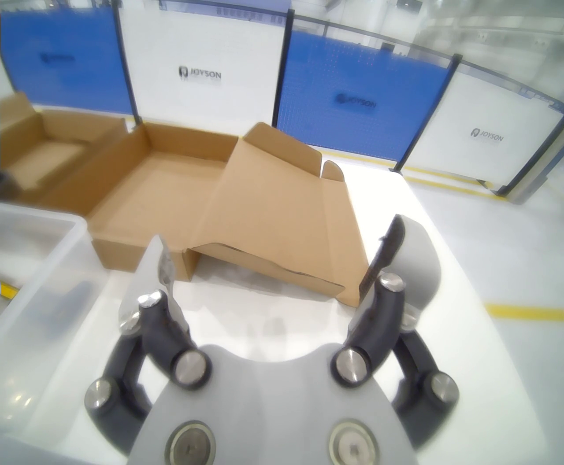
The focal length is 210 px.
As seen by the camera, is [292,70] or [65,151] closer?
[65,151]

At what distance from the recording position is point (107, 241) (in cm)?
23.7

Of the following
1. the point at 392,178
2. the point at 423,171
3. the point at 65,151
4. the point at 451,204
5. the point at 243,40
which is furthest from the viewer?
the point at 423,171

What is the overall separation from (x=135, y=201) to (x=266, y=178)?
0.782 ft

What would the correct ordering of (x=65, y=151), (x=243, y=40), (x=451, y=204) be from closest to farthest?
(x=65, y=151) → (x=243, y=40) → (x=451, y=204)

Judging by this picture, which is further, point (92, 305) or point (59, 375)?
point (92, 305)

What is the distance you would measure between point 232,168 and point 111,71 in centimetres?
265.4

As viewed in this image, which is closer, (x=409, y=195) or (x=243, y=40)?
(x=409, y=195)

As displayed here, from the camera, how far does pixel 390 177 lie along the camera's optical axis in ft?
1.889

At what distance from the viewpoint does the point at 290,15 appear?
5.396 ft

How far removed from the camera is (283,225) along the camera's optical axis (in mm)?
335

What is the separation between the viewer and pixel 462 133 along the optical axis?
223.5 centimetres

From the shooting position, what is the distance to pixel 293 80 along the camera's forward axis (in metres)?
1.956

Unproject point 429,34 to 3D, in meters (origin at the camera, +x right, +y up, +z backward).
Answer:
(1.344, 1.638, -1.657)

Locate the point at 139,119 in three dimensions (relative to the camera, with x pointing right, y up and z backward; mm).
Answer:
(-1500, 1157, -2308)

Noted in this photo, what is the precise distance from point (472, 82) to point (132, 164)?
9.681 feet

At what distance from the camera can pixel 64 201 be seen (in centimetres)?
29.5

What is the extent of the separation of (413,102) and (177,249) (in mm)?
2653

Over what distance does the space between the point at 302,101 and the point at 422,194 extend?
1.653 metres

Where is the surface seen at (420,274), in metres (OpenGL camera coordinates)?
(0.052, -0.018, -0.074)

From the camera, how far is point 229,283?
293mm

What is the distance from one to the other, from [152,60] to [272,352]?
2644 millimetres

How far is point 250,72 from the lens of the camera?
1.942 m
